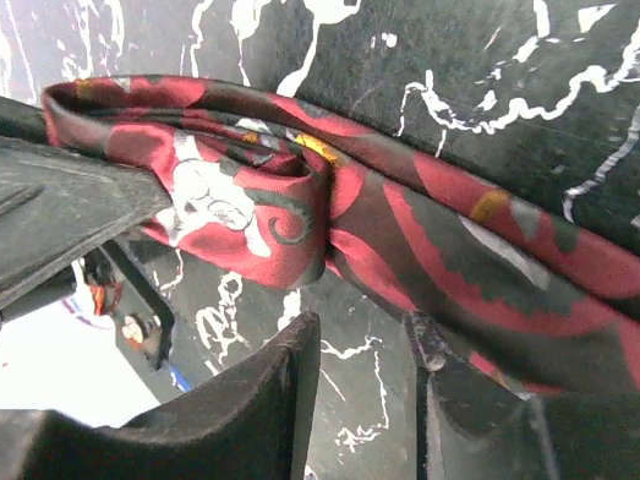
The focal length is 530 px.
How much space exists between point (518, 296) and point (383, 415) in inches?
3.85

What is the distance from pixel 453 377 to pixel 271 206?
83mm

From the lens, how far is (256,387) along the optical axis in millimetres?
91

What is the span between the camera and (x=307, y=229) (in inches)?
6.33

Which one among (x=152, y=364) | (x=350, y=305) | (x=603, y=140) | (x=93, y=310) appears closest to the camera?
(x=603, y=140)

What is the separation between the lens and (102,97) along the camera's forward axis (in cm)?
18.4

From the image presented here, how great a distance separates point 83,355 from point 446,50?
1.543 ft

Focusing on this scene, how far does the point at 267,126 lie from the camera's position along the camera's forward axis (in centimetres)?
17.4

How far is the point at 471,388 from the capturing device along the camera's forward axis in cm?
8.6

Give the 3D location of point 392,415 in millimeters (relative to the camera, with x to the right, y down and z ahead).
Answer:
(28, 68, 201)

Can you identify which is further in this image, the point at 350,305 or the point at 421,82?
the point at 350,305

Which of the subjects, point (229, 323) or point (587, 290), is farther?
point (229, 323)

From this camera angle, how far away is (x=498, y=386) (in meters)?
0.087

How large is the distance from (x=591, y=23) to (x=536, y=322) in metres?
0.068

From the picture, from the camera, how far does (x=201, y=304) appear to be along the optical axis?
0.934 feet

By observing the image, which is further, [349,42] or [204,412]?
[349,42]

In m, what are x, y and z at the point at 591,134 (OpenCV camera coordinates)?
(0.059, -0.023, 0.109)

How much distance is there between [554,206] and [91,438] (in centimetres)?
11.0

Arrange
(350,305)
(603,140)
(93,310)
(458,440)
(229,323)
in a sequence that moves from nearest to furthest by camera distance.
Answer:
(458,440) < (603,140) < (350,305) < (229,323) < (93,310)

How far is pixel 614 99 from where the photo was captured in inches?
4.08

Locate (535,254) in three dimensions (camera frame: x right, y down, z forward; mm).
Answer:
(52, 3, 122)

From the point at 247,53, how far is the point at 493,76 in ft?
0.300

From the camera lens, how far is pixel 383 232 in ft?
0.506
